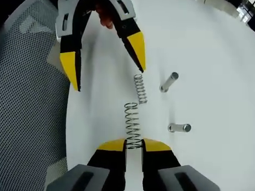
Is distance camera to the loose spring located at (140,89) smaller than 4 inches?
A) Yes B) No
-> B
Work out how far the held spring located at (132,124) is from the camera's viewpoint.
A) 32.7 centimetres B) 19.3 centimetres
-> B
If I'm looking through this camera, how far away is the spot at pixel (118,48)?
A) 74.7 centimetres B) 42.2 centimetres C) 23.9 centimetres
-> C
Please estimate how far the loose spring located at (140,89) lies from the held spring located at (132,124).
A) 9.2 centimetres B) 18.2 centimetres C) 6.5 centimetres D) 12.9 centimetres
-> C
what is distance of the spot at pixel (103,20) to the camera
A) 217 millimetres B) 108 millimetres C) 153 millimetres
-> C
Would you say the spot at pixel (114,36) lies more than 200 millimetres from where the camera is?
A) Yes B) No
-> A
